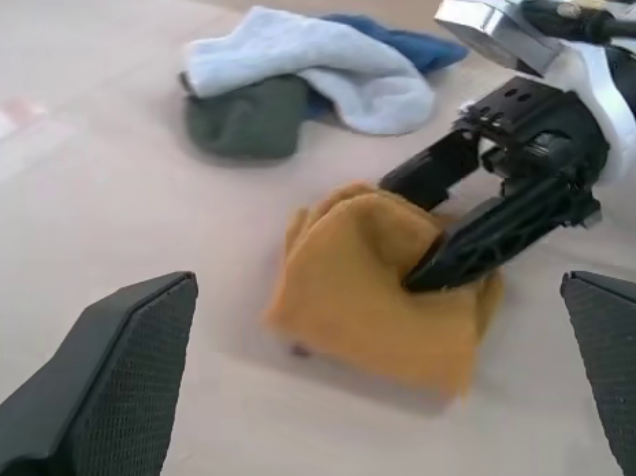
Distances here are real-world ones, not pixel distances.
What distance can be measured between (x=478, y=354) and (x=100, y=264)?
0.17 m

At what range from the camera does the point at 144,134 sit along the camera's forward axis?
323 mm

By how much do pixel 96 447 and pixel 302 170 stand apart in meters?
0.25

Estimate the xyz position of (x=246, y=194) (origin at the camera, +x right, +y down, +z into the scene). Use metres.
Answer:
(-0.038, -0.023, 0.289)

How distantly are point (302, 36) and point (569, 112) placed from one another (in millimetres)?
169

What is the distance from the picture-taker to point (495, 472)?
18.5 centimetres

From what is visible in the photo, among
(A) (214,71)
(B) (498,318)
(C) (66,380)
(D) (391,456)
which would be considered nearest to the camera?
(C) (66,380)

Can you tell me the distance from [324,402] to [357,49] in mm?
224

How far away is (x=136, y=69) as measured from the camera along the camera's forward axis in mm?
381

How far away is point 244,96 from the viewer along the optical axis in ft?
1.00

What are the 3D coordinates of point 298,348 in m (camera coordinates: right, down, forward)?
(-0.007, 0.045, 0.215)

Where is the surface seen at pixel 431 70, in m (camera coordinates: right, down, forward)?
(0.084, -0.124, 0.396)

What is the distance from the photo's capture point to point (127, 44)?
1.342 ft

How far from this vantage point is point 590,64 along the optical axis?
0.21 m

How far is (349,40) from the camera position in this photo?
330 mm

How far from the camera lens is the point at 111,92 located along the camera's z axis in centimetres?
35.5

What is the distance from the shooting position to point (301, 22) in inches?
13.02

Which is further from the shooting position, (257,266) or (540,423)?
(257,266)

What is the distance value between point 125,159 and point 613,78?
0.25m

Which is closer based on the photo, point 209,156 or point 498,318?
point 498,318

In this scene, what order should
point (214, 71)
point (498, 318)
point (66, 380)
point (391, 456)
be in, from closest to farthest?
point (66, 380) < point (391, 456) < point (498, 318) < point (214, 71)

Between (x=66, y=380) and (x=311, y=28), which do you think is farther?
(x=311, y=28)

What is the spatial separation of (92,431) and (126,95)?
0.33 m
